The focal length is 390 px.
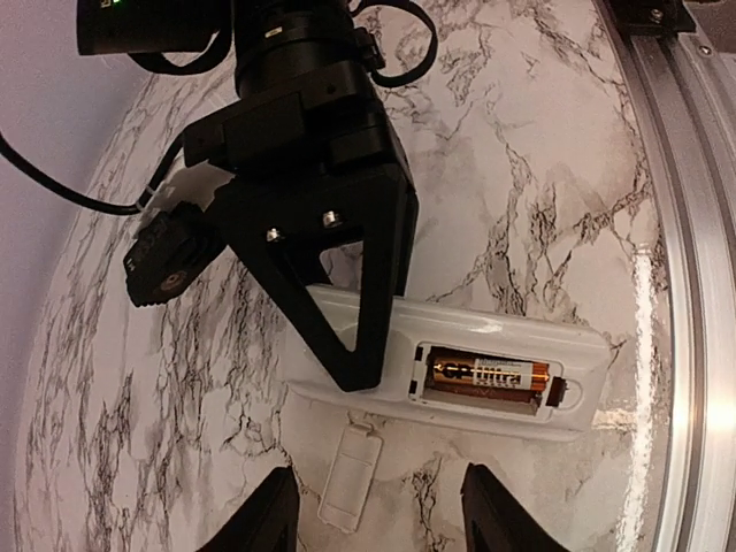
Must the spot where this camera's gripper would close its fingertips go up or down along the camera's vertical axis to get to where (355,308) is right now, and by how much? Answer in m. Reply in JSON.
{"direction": "up", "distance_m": 0.044}

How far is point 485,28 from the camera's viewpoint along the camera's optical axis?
268 millimetres

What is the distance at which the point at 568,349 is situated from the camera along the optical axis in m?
0.129

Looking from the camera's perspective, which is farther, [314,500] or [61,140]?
[61,140]

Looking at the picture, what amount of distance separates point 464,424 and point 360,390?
0.044m

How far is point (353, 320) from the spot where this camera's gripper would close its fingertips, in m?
0.066

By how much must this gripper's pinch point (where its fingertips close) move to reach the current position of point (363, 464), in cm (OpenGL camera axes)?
(-0.7, -4.0, -9.5)

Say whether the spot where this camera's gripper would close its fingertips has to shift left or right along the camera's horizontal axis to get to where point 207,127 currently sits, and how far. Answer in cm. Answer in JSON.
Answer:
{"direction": "left", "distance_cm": 5.4}

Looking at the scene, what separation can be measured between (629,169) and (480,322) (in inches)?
5.61

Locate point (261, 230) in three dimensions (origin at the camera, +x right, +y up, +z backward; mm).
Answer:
(-39, 18, -128)

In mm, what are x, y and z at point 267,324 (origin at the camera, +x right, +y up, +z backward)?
(-70, -26, -245)

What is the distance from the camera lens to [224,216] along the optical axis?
0.128 meters

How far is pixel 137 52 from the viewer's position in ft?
0.399

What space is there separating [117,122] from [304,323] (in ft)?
2.200

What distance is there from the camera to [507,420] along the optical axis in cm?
13.7

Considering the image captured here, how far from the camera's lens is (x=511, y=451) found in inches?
6.45

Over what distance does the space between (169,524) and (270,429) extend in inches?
5.02

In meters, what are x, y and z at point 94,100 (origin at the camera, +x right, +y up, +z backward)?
(-0.498, 0.326, -0.513)

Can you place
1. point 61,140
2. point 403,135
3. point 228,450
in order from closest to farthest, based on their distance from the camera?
point 228,450, point 403,135, point 61,140

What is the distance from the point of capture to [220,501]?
0.700 feet

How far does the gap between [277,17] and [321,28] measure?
19 millimetres

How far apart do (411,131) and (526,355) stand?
18.3cm

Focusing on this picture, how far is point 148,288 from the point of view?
159mm

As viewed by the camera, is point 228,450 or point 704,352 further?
point 228,450

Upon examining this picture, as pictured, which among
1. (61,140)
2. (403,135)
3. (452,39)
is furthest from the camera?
(61,140)

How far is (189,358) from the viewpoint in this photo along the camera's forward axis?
0.265 meters
